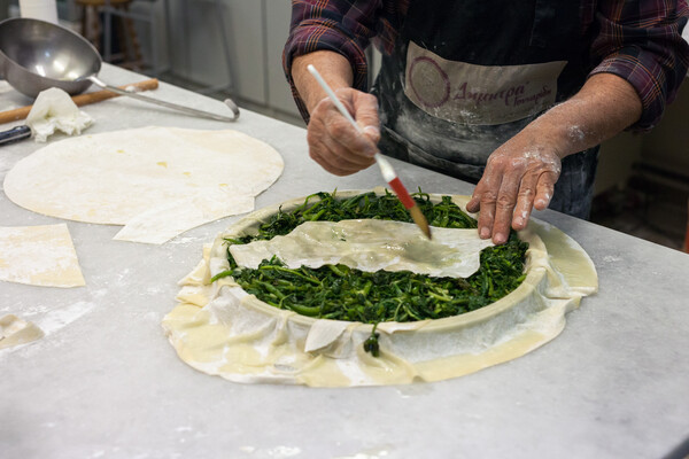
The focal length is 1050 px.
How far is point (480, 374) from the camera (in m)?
1.094
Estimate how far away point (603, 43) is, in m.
1.425
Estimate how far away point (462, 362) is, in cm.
110.4
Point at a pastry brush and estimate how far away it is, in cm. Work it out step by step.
Location: (380, 161)
Endpoints: (309, 64), (428, 236)
Apparent span = sqrt((428 - 309)^2 + (236 - 64)^2) = 209 px
Actual span ≈ 24.0 cm
Distance from the camera = focal length * actual span / apparent span = 1050 * 24.0 / 209 = 120.6 cm
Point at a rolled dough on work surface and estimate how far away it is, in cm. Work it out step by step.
Location: (339, 345)
Endpoints: (170, 339), (594, 290)
Apparent span = sqrt((594 - 170)^2 + (339 - 290)^2) = 427 px
Actual span ≈ 45.8 cm
Distance from the camera = focal length * actual span / apparent span = 1050 * 45.8 / 427 = 112.6 cm
